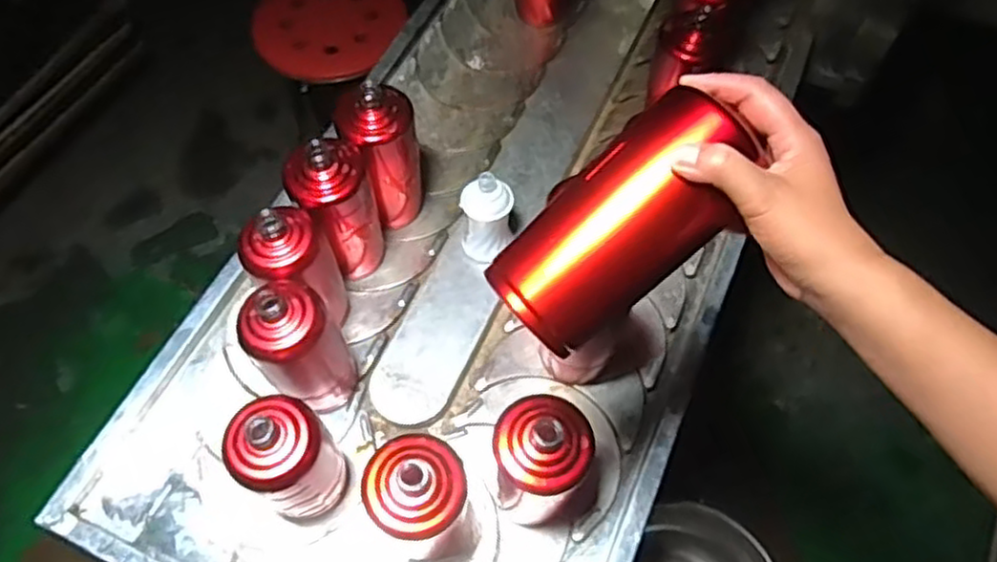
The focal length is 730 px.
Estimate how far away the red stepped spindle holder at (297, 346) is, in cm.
70.3
